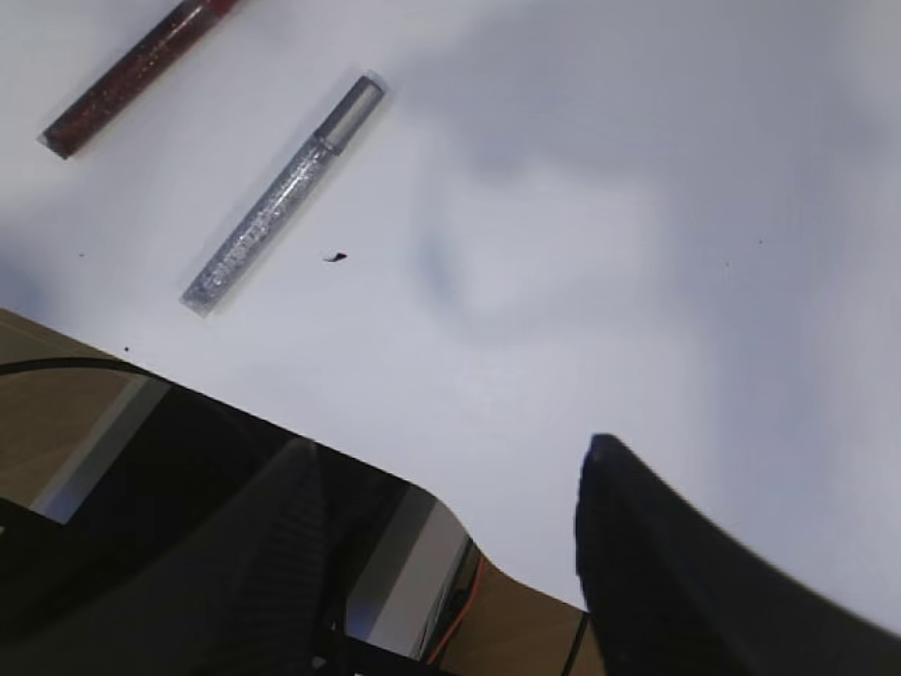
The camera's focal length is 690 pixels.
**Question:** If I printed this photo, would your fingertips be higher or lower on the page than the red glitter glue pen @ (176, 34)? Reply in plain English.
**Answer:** In the photo, the fingertips appear lower than the red glitter glue pen @ (176, 34).

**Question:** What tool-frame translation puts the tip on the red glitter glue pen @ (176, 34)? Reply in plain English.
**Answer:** The gripper-frame move from the fingertips to the red glitter glue pen is 10.8 cm left, 5.8 cm up and 21.6 cm forward.

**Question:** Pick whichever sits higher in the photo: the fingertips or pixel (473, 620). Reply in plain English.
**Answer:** In the photo, the fingertips appear higher than pixel (473, 620).

